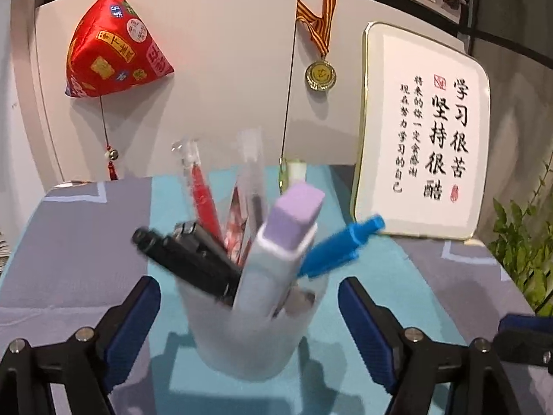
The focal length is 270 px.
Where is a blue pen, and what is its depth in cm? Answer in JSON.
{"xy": [342, 248], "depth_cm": 9.3}
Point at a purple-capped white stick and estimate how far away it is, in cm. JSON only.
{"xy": [286, 229], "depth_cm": 7.4}
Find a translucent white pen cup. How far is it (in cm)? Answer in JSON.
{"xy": [247, 338], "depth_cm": 10.9}
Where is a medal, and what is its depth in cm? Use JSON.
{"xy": [320, 74], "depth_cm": 47.3}
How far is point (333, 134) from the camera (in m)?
0.585
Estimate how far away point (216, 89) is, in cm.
47.3
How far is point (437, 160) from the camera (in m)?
0.245
